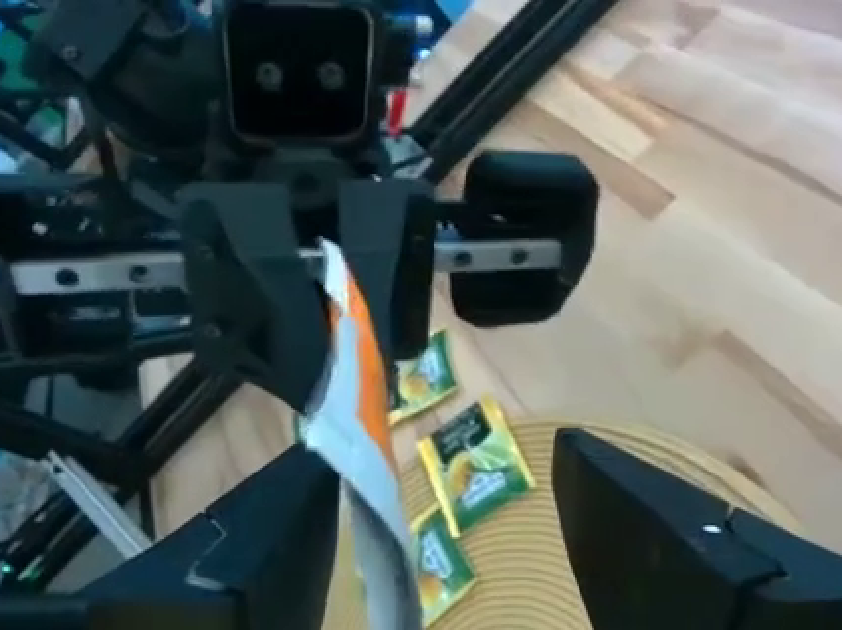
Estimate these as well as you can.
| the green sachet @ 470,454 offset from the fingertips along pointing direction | 11.0 inches |
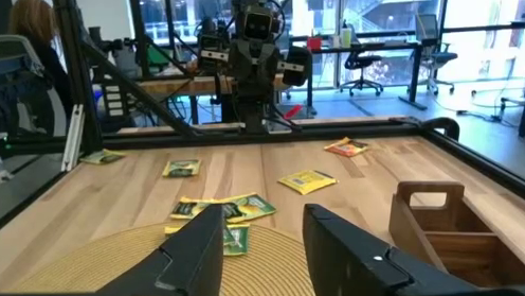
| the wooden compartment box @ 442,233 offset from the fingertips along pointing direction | 7.1 inches |
